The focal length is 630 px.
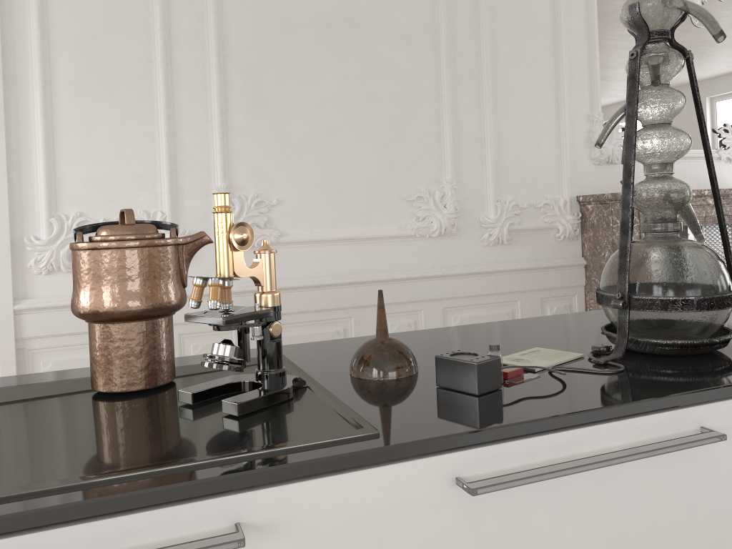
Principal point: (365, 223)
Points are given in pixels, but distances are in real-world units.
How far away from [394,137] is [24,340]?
7.54 feet

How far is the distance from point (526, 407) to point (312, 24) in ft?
10.7

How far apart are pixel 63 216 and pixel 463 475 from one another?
3.02 meters

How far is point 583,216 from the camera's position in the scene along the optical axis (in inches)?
171

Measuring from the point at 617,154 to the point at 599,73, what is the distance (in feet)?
1.90

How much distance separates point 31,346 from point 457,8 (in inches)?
124

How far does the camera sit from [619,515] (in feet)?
2.59

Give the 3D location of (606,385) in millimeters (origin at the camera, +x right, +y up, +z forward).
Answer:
(335, -225, 880)

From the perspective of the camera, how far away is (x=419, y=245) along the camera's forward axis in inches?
155

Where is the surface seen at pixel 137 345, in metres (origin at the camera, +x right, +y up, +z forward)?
(-0.35, -0.19, 0.96)

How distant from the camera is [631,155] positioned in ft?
3.44

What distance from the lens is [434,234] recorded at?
3.94m

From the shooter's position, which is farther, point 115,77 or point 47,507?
point 115,77

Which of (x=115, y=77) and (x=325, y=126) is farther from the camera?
(x=325, y=126)

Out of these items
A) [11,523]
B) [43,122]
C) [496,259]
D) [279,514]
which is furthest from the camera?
[496,259]

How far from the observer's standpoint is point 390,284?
3833 millimetres

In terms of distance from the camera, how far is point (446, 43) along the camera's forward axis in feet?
13.1

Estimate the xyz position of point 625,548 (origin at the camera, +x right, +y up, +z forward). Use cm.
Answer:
(33, -41, 79)

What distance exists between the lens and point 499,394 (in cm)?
86

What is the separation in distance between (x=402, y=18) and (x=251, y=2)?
928mm

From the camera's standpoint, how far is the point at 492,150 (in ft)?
13.4

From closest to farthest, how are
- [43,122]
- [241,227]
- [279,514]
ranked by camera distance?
[279,514] < [241,227] < [43,122]
